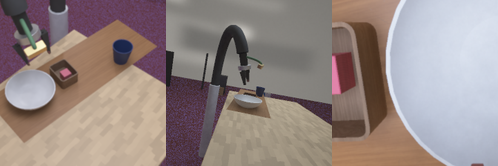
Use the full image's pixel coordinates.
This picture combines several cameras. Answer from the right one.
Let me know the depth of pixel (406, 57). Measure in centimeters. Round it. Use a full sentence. From the lens, pixel (406, 57) is about 21 cm away.
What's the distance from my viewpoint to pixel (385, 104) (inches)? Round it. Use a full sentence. Pixel (385, 104) sits 10 in from the camera.
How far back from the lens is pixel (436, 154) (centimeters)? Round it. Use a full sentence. From the lens, pixel (436, 154) is about 21 cm away.
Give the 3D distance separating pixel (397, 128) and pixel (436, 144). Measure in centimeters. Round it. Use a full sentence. A straight line from pixel (397, 128) to pixel (436, 144) would be 6 cm long.
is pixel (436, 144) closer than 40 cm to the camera yes
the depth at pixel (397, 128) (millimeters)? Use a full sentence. The camera is separated from pixel (397, 128) by 262 mm.
